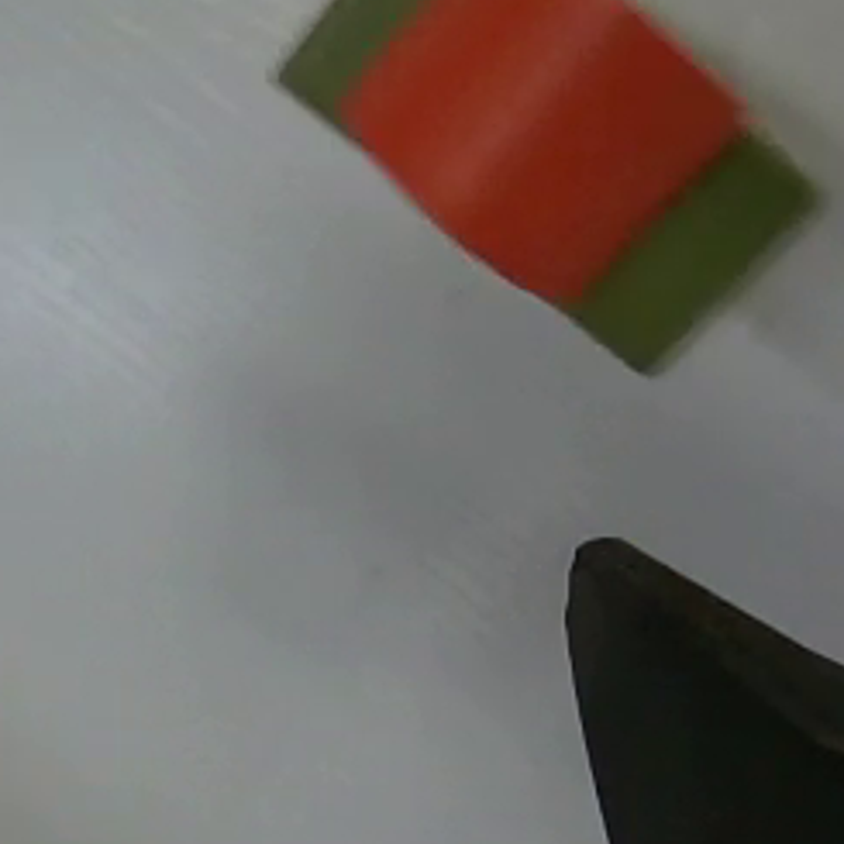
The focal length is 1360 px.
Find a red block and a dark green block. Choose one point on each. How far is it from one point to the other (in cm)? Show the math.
Red block: at (542, 111), depth ≈ 14.2 cm
Dark green block: at (687, 263), depth ≈ 15.7 cm
Difference across the image ≈ 2.5 cm
Depth difference = 15.7 − 14.2 = 1.5 cm
Distance = √(difference across the image² + depth difference²) = √(2.5² + 1.5²) = 2.9 cm
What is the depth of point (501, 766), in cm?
28.7
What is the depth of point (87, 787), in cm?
31.6
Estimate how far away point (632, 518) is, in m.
0.262
